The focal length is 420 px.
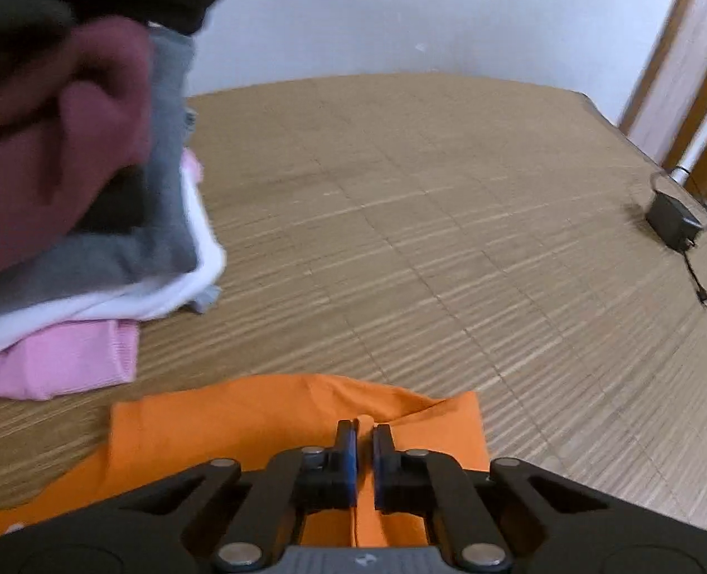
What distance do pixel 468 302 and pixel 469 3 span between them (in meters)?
0.41

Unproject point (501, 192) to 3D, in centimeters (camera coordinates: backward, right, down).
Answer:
(-33.2, 12.5, -8.2)

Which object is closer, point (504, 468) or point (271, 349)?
point (504, 468)

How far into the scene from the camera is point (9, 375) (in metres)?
0.15

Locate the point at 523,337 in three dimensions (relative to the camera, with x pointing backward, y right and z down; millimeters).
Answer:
(-239, 104, 30)

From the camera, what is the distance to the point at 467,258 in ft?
0.90

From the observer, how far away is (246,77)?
397 millimetres

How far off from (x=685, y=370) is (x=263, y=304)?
1.031ft

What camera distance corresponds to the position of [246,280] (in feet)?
0.77

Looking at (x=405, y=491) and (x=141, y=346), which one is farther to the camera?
(x=141, y=346)

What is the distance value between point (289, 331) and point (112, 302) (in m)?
0.10

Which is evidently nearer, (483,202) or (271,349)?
(271,349)

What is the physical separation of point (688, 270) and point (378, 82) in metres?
0.40

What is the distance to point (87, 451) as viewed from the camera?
15.7 centimetres

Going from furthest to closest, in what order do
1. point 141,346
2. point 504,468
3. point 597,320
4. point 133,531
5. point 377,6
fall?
point 377,6
point 597,320
point 141,346
point 504,468
point 133,531

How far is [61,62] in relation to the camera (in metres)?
0.10

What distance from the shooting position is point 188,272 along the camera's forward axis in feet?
0.66

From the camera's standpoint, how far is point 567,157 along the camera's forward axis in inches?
16.06

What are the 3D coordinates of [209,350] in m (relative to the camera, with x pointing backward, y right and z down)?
(-0.204, -0.074, 0.032)

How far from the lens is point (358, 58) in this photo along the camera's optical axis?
431mm

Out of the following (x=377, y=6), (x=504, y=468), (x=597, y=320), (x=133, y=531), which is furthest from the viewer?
(x=377, y=6)

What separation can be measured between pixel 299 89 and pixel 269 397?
0.33 metres

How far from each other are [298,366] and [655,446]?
0.751ft
